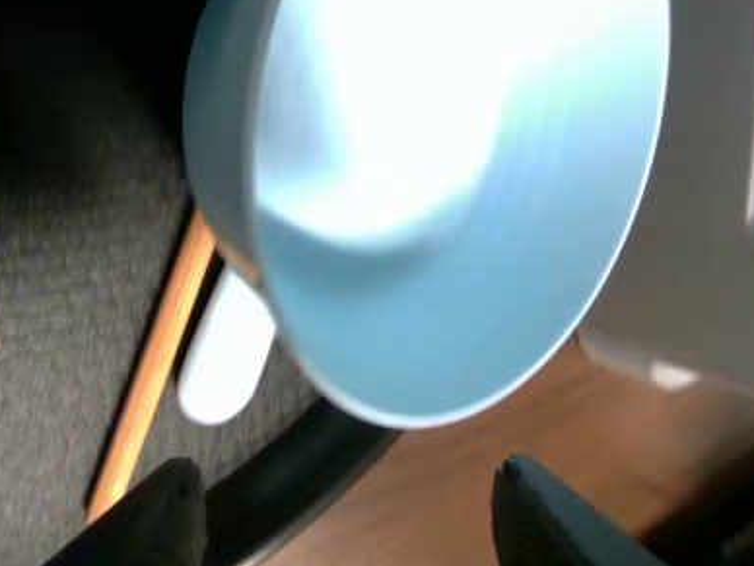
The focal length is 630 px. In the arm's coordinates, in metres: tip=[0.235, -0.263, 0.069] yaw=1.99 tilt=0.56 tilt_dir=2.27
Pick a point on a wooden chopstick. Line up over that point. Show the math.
Wooden chopstick: at (193, 261)
Spot straight below the gripper: (197, 330)
Error right in the image ≈ 0.000 m
Error up in the image ≈ 0.017 m
Image right, in the arm's axes = (cos(yaw), sin(yaw)) = (cos(1.99), sin(1.99)) = (-0.407, 0.913)
Image up, in the arm's axes = (-sin(yaw), cos(yaw)) = (-0.913, -0.407)
Move = error right · image right + error up · image up = 0.000 · (-0.407, 0.913) + 0.017 · (-0.913, -0.407) = (-0.016, -0.007) m
New position = tip + move = (0.235, -0.263) + (-0.016, -0.007) = (0.219, -0.270) m
Length of the move = √((-0.016)² + (-0.007)²) = 0.017 m
Lined up before the move (within 0.02 m)? 0.017 < 0.02, so yes
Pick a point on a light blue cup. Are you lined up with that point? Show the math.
Light blue cup: at (426, 78)
Spot straight below the gripper: (197, 330)
Error right in the image ≈ 0.063 m
Error up in the image ≈ 0.057 m
Image right, in the arm's axes = (cos(yaw), sin(yaw)) = (cos(1.99), sin(1.99)) = (-0.407, 0.913)
Image up, in the arm's axes = (-sin(yaw), cos(yaw)) = (-0.913, -0.407)
Move = error right · image right + error up · image up = 0.063 · (-0.407, 0.913) + 0.057 · (-0.913, -0.407) = (-0.078, 0.034) m
New position = tip + move = (0.235, -0.263) + (-0.078, 0.034) = (0.157, -0.229) m
Length of the move = √((-0.078)² + 0.034²) = 0.085 m
Lined up (within 0.02 m)? 0.085 ≥ 0.02, so no
